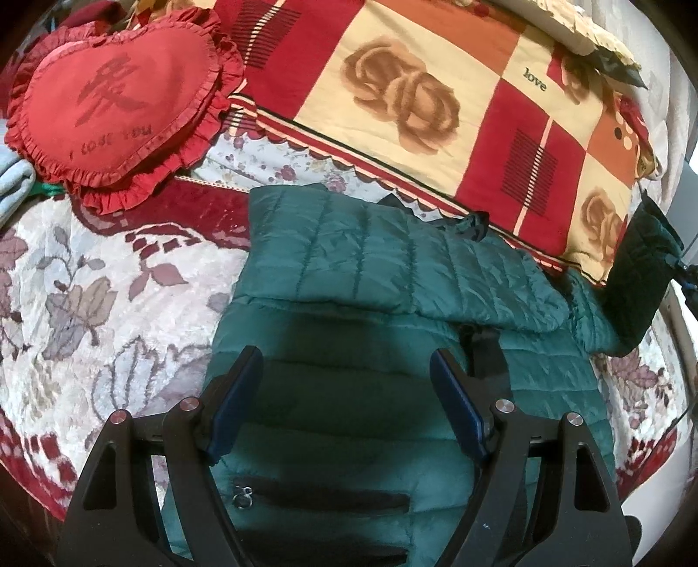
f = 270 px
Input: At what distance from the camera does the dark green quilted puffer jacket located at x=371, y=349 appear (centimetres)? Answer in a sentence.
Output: I'd say 20 cm.
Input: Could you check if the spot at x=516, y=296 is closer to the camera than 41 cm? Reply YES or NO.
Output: YES.
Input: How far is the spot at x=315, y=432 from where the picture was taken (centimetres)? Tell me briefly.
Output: Roughly 15 cm.
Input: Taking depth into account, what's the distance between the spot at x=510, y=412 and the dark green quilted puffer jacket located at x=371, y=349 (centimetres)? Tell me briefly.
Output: Around 14 cm.
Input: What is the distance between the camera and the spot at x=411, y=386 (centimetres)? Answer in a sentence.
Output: The camera is 18 cm from the spot at x=411, y=386.
